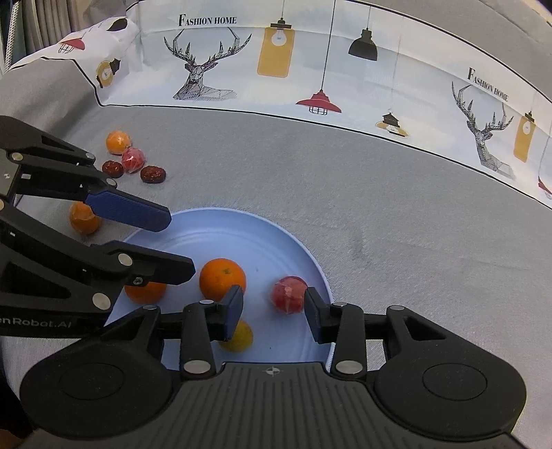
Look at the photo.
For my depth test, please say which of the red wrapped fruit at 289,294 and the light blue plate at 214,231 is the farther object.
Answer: light blue plate
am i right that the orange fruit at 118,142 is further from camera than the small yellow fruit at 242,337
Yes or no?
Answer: Yes.
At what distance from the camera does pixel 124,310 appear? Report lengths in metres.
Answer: 0.189
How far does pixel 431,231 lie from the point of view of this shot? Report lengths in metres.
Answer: 0.271
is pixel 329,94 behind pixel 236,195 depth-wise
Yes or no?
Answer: Yes.
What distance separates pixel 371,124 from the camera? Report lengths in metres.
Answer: 0.400
